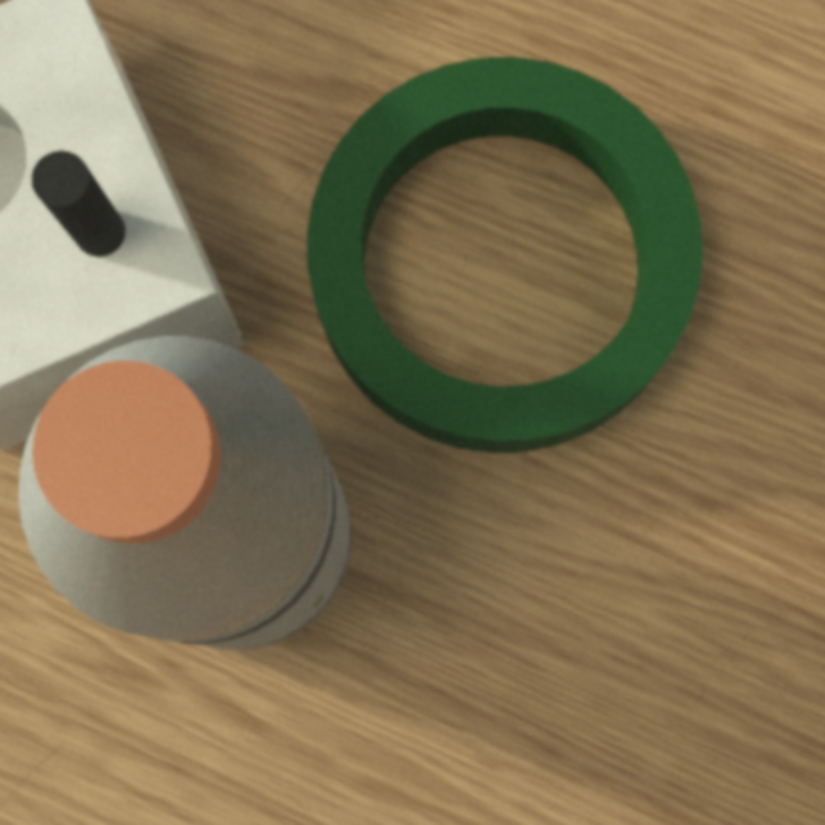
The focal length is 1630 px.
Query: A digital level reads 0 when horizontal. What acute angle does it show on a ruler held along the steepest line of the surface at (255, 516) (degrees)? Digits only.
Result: 63
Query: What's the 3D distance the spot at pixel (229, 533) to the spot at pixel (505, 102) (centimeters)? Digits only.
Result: 18.1
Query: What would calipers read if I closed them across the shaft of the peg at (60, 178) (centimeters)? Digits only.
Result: 1.3
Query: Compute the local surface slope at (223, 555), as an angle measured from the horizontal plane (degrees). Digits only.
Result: 63
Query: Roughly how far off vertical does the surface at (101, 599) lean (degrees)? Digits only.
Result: 27
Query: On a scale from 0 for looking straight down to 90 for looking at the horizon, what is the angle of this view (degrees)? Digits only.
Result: 9
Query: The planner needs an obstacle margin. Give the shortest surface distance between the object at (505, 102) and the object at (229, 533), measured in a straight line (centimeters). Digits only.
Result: 2.1
